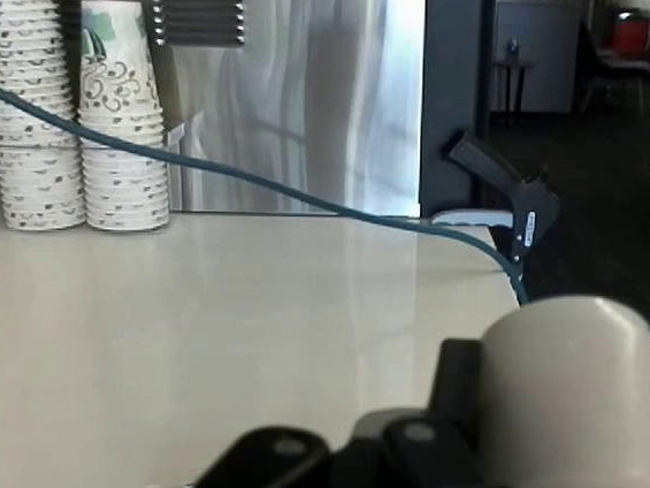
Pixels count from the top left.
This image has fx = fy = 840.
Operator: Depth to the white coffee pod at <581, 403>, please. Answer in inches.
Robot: 5.4 in.
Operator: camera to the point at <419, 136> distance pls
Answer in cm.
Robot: 101.5 cm.
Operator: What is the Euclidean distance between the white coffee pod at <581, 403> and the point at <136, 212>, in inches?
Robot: 34.3 in.
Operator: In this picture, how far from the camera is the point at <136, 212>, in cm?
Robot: 97.0 cm.
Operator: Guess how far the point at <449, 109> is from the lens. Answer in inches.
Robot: 40.0 in.
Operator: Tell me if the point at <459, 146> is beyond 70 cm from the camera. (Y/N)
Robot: Y.
